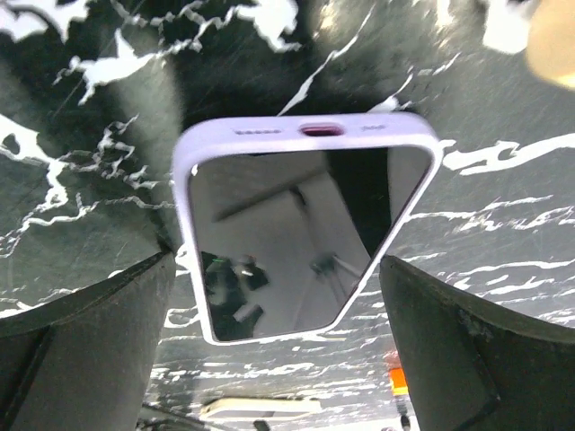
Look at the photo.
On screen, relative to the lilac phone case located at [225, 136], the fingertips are lower.
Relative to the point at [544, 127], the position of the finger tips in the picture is lower.
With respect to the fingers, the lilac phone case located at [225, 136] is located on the left.
